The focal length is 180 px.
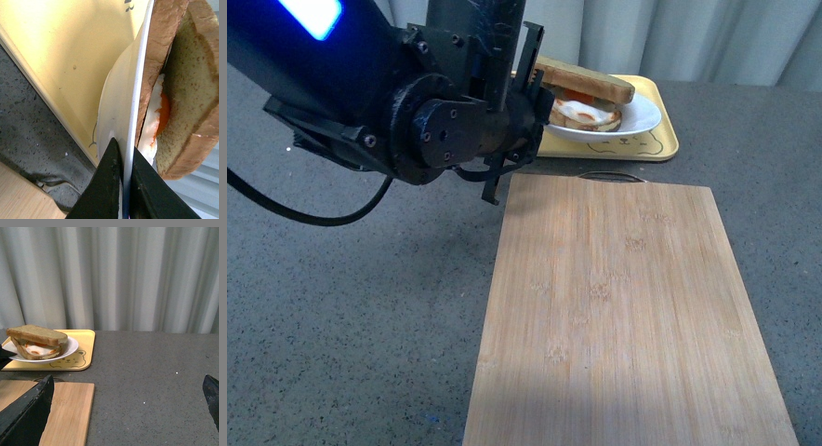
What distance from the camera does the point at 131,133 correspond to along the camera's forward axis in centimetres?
7.3

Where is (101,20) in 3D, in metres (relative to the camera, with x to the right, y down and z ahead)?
(-0.008, -0.083, 0.171)

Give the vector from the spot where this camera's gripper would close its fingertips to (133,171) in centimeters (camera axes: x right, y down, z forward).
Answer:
(0.6, 0.3, -2.5)

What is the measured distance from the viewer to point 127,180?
7.3cm

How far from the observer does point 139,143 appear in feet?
0.417

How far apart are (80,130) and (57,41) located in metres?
0.079

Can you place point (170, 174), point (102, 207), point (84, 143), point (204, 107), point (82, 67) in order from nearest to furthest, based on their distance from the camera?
point (102, 207) → point (204, 107) → point (170, 174) → point (82, 67) → point (84, 143)

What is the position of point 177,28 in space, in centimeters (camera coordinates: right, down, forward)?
(3.3, -4.0, 9.1)

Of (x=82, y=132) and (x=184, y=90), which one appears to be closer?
(x=184, y=90)

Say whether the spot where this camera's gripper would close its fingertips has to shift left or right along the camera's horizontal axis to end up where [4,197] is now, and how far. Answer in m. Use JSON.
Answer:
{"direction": "left", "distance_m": 0.064}

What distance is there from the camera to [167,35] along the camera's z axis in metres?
0.091

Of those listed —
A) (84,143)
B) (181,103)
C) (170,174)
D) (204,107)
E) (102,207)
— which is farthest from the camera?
(84,143)

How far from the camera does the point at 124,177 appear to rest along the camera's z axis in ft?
0.239

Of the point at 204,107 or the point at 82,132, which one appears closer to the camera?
the point at 204,107

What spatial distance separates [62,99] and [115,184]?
0.298ft

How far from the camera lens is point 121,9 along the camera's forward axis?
0.198 metres

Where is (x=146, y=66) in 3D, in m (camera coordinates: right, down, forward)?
(0.019, -0.022, 0.096)

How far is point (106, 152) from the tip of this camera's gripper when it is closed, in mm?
19

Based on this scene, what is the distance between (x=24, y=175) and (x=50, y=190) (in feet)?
0.098

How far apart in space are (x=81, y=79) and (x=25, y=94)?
0.054m

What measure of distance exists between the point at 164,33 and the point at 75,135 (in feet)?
0.359

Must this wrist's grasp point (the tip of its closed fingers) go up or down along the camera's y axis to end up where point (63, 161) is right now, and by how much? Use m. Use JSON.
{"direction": "down", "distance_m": 0.024}

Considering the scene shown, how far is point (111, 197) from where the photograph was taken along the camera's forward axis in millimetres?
61

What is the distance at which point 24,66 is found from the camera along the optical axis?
10.7 cm

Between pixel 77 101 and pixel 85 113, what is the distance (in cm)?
1.8

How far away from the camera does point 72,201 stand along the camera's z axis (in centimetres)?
18.6

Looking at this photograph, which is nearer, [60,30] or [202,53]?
[202,53]
